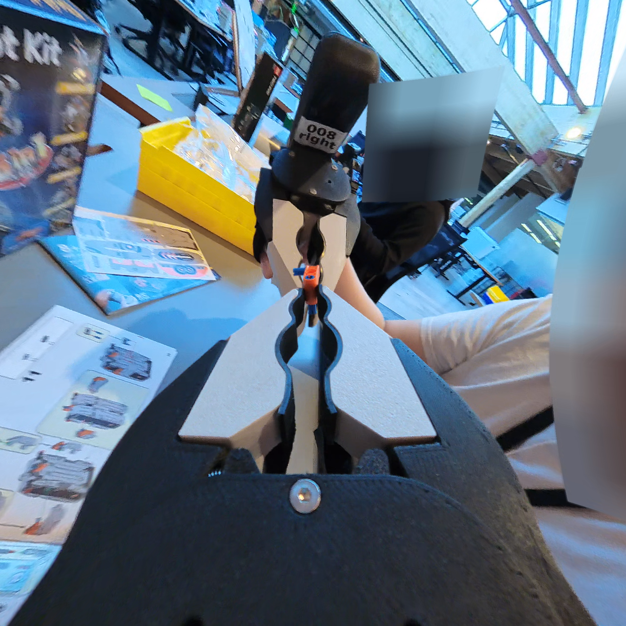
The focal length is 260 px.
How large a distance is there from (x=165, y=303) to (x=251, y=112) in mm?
918

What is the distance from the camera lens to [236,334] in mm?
98

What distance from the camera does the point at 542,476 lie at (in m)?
0.271

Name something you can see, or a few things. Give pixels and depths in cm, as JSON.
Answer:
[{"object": "kit box", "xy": [34, 135], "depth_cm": 22.5}, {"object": "small orange connector", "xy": [310, 281], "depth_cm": 14.1}]

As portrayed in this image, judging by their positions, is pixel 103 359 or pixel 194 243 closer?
pixel 103 359

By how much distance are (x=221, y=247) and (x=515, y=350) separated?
1.678 ft

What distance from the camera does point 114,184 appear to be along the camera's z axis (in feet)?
1.471

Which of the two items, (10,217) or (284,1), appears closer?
(10,217)

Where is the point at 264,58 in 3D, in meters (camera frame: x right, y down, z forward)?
(-0.155, -0.821, 0.846)

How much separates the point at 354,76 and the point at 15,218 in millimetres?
335

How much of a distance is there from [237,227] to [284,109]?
58.27 inches

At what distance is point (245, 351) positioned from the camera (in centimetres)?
9.0

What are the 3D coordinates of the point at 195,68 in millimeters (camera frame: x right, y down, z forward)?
(-1786, -3703, 3980)

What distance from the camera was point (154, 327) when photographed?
0.329 metres

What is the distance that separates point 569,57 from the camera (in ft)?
15.099

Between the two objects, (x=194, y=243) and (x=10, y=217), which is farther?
(x=194, y=243)

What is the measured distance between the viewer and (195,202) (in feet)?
1.596

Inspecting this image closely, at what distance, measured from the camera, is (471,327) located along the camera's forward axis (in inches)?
15.65
